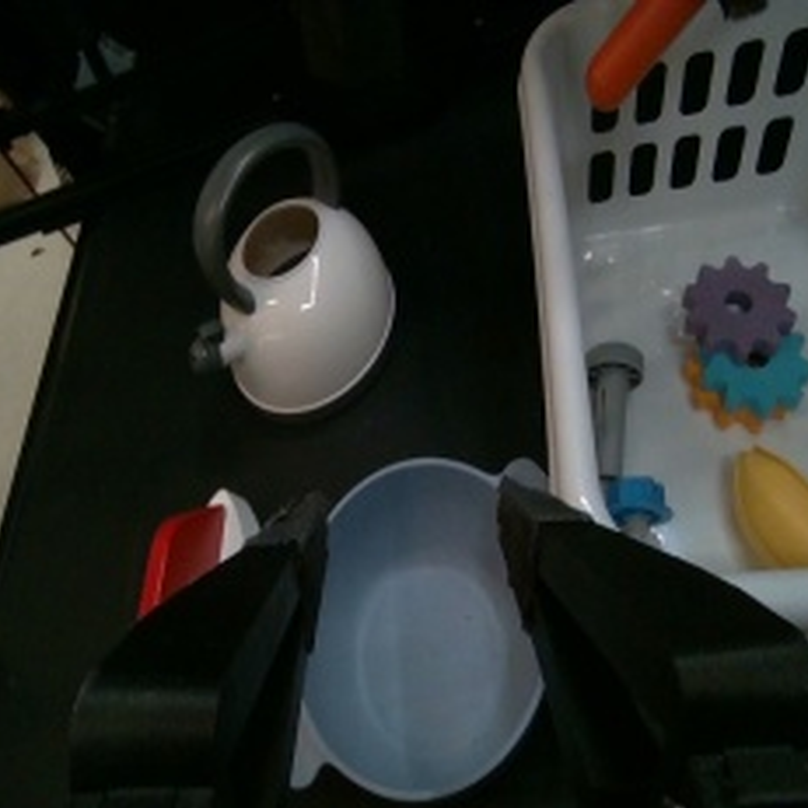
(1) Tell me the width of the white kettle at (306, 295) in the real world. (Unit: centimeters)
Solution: 11.6
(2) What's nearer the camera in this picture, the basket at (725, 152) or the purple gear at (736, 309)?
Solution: purple gear
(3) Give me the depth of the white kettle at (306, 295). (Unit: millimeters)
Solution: 333
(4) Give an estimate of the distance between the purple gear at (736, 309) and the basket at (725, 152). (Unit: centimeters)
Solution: 11.0
